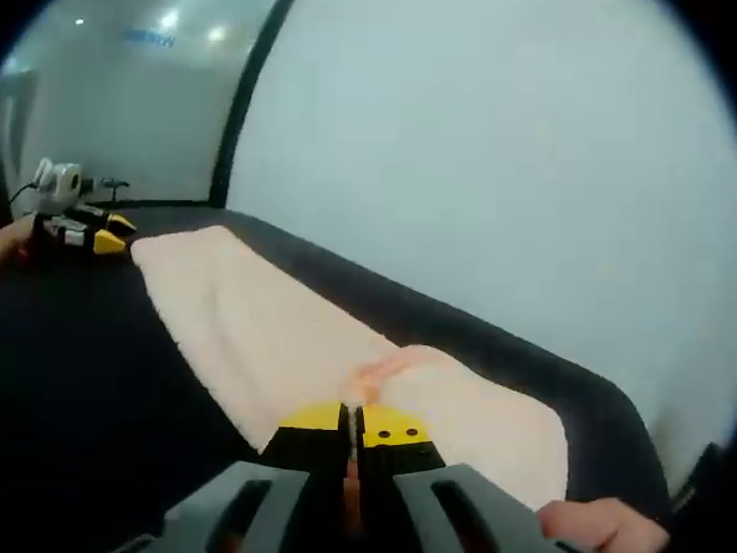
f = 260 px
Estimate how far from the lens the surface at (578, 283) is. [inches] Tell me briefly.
The distance from the camera to the surface at (578, 283) is 14.5 inches.
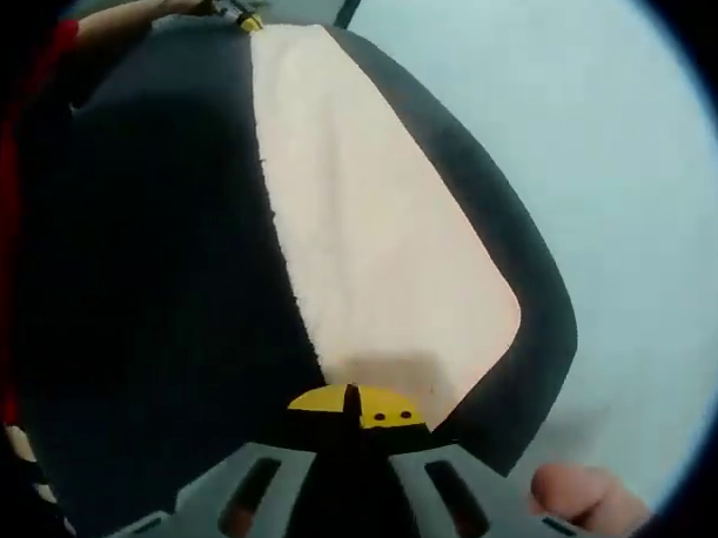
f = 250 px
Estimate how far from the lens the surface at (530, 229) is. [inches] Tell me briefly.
The distance from the camera to the surface at (530, 229) is 13.5 inches.
